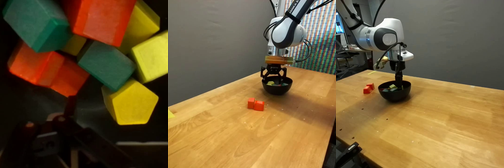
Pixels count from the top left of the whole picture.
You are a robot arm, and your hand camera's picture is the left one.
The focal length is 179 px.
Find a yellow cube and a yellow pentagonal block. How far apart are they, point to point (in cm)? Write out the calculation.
Yellow cube: at (160, 56), depth ≈ 12.4 cm
Yellow pentagonal block: at (135, 105), depth ≈ 13.6 cm
Gap across the image ≈ 3.8 cm
Depth gap = 13.6 - 12.4 = 1.2 cm
Total distance = √(gap across the image² + depth gap²) = √(3.8² + 1.2²) = 4.0 cm
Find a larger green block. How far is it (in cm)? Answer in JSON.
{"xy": [38, 24], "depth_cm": 11.2}
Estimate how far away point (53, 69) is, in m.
0.15
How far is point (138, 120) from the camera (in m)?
0.14
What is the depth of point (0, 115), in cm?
14.2
